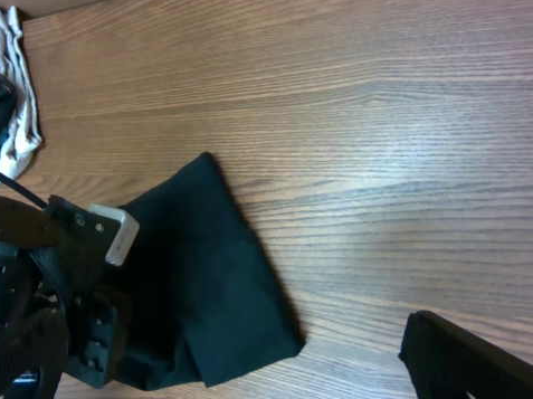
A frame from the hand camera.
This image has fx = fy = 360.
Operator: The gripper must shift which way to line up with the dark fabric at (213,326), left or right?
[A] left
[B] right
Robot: A
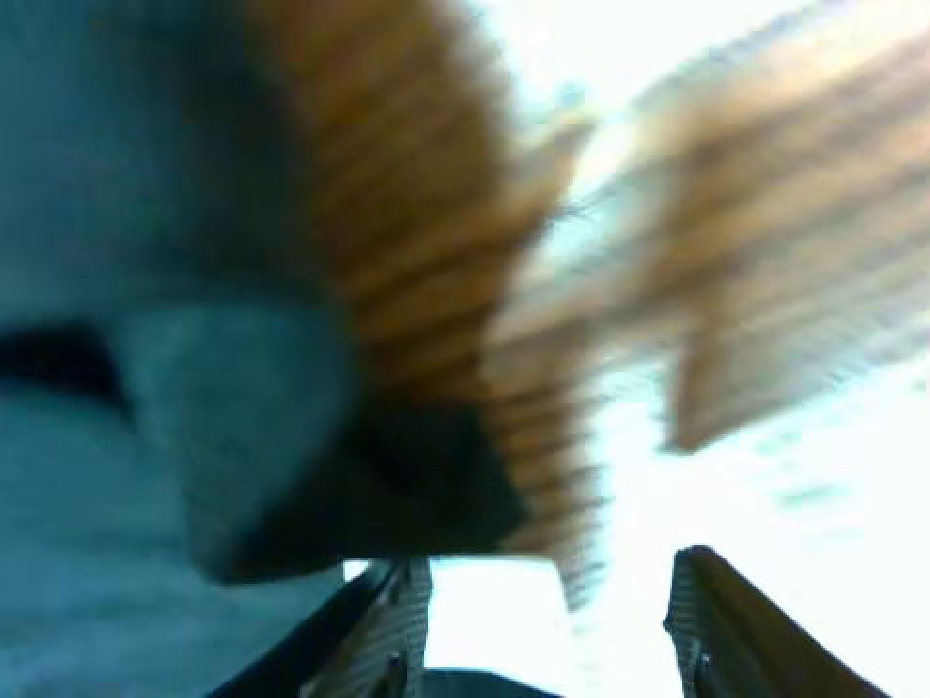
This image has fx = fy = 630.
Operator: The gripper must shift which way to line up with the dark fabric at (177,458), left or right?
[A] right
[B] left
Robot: B
